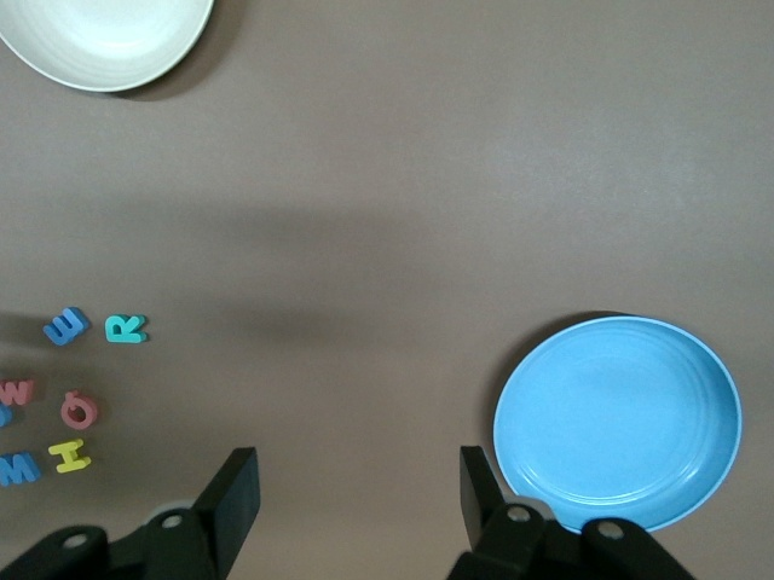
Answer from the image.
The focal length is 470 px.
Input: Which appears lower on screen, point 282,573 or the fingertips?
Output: Point 282,573
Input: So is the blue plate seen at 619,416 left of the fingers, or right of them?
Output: right
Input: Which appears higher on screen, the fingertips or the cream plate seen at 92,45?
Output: The cream plate seen at 92,45
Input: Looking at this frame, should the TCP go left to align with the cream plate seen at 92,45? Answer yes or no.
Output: Yes
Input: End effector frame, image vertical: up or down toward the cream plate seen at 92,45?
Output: up
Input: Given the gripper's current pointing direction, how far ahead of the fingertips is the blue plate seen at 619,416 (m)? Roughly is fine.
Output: 0.23
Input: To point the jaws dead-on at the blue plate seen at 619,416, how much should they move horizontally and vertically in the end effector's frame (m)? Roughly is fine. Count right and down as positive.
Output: (0.21, 0.07)
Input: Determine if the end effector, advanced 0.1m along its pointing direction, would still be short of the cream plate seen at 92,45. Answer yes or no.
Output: Yes
